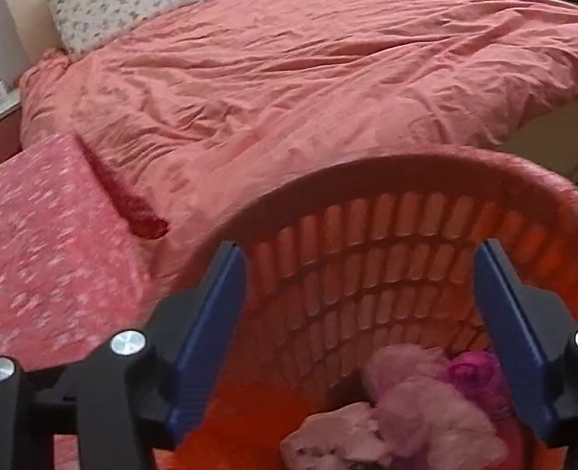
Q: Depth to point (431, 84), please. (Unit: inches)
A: 31.7
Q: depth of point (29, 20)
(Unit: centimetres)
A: 189.9
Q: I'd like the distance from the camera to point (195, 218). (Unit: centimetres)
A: 71.6
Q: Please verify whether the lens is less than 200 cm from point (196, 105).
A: Yes.
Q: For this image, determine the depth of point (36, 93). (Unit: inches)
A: 67.0
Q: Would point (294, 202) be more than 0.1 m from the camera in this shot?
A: Yes.
